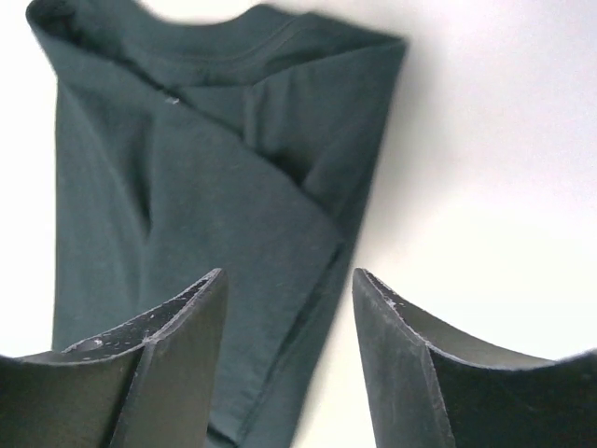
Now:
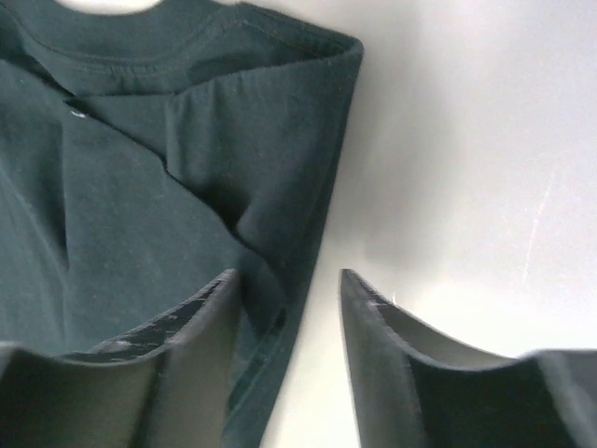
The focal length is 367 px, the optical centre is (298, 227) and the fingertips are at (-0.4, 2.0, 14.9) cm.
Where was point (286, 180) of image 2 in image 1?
[346, 144]
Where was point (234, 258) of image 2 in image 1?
[298, 212]
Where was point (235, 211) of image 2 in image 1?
[302, 172]
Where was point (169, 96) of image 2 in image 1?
[247, 86]
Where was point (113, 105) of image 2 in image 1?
[200, 94]
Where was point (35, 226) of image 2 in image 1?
[124, 197]
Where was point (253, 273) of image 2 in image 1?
[312, 221]
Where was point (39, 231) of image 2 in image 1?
[126, 202]
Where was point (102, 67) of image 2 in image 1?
[192, 65]
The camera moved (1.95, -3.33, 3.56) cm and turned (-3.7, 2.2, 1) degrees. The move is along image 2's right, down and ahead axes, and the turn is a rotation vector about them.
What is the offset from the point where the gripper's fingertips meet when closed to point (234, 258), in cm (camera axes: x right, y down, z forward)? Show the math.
Match in image 1: (298, 212)
Lens distortion: small
With the camera's turn undone = (298, 212) rotated by (3.7, -2.2, -1) degrees = (283, 188)
Disparity in y = 188 − 258 = -70 px
Pixels from centre = 188 − 227 = -39 px
Depth = (focal length × move down − pixels from centre × move ahead) ÷ disparity = (367 × (-3.33) − (-39) × 3.56) ÷ (-70) = (-1222.11 − (-138.84)) ÷ (-70) = -1083.27 ÷ (-70) = 15.5 cm
Right of the camera = (x − centre x) × depth ÷ focal length = (234 − 298) × 15.5 ÷ 367 = -2.7 cm
Down from the camera = (y − centre y) × depth ÷ focal length = (258 − 227) × 15.5 ÷ 367 = 1.3 cm
Offset = (right, down, depth) − fingertips = (-2.7, 1.3, 15.5) − (-0.4, 2.0, 14.9) = (-2.3, -0.7, 0.6) cm
Between the fingers? maybe
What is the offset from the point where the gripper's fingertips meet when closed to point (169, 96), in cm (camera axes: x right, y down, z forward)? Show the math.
Match in image 1: (247, 86)
Lens distortion: small
With the camera's turn undone = (247, 86) rotated by (3.7, -2.2, -1) degrees = (228, 58)
Disparity in x = 228 − 169 = 59 px
Pixels from centre = 228 − 298 = -70 px
Depth = (focal length × move right − pixels from centre × move ahead) ÷ disparity = (367 × 1.95 − (-70) × 3.56) ÷ 59 = (715.65 − (-249.2)) ÷ 59 = 964.85 ÷ 59 = 16.4 cm
Right of the camera = (x − centre x) × depth ÷ focal length = (169 − 298) × 16.4 ÷ 367 = -5.8 cm
Down from the camera = (y − centre y) × depth ÷ focal length = (96 − 227) × 16.4 ÷ 367 = -5.9 cm
Offset = (right, down, depth) − fingertips = (-5.8, -5.9, 16.4) − (-0.4, 2.0, 14.9) = (-5.4, -7.9, 1.5) cm
Between the fingers? no
